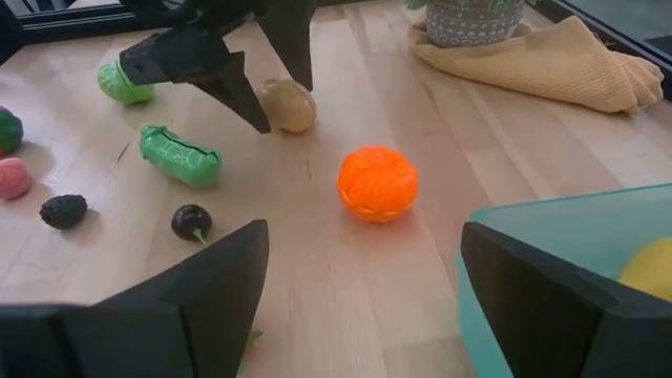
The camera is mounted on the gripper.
What is the 3D position of the pea pod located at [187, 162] relative to the camera, given as x, y, z in centimeters with axes x right, y up, z forward?
=> (-10.7, 1.7, 24.8)
